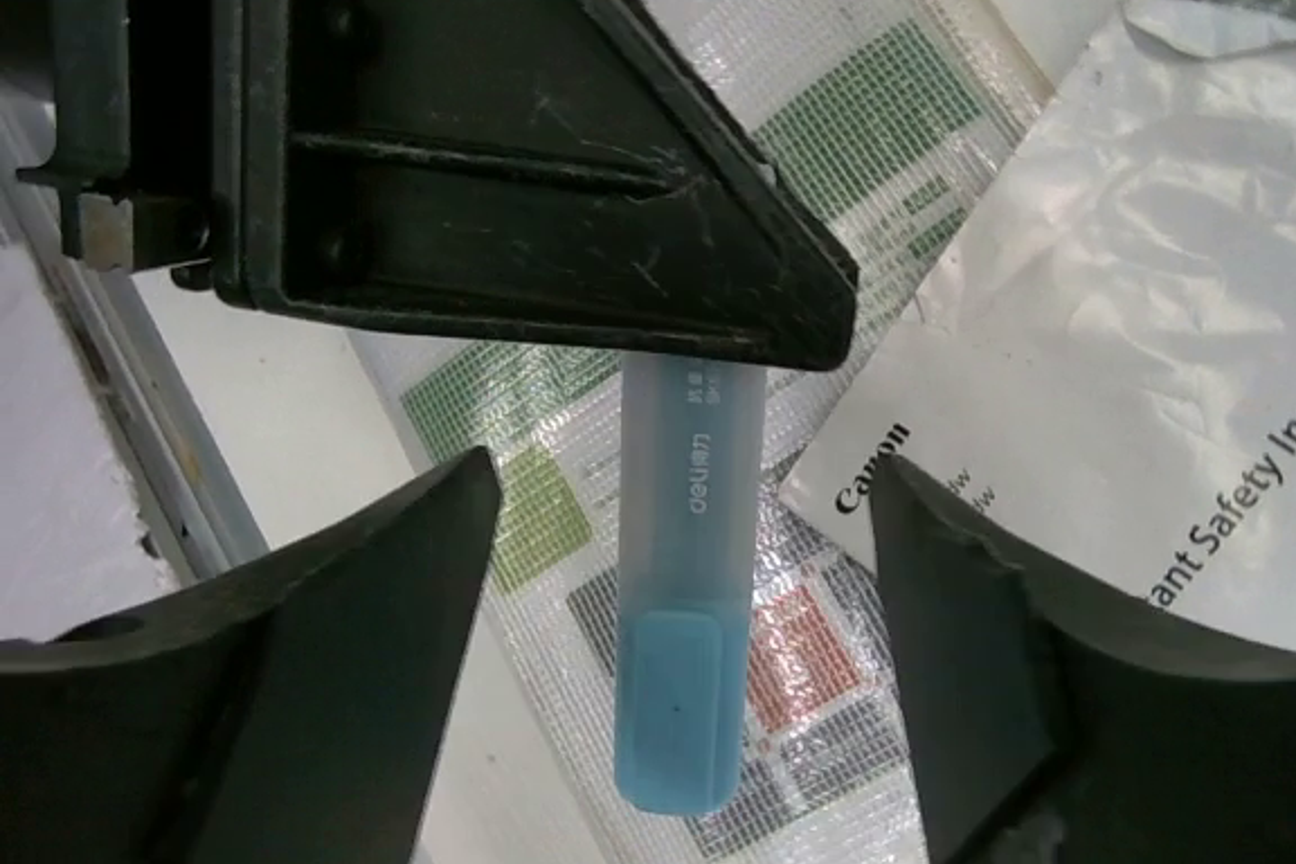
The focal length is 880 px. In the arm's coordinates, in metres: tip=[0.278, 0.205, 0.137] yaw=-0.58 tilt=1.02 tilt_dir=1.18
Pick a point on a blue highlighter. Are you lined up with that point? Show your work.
Blue highlighter: at (682, 498)
Where the gripper would land, going straight down: (683, 472)
Offset right in the image ~ 0.004 m
Offset up in the image ~ -0.004 m
Image right, in the arm's axes = (cos(yaw), sin(yaw)) = (cos(-0.58), sin(-0.58)) = (0.836, -0.548)
Image up, in the arm's axes = (-sin(yaw), cos(yaw)) = (0.548, 0.836)
Move = offset right * image right + offset up * image up = 0.004 * (0.836, -0.548) + (-0.004) * (0.548, 0.836) = (0.001, -0.006) m
Target = tip + move = (0.278, 0.205) + (0.001, -0.006) = (0.279, 0.199) m
Distance to move = sqrt(0.001**2 + (-0.006)**2) = 0.006 m
Lined up (within 0.02 m)? 0.006 < 0.02, so yes
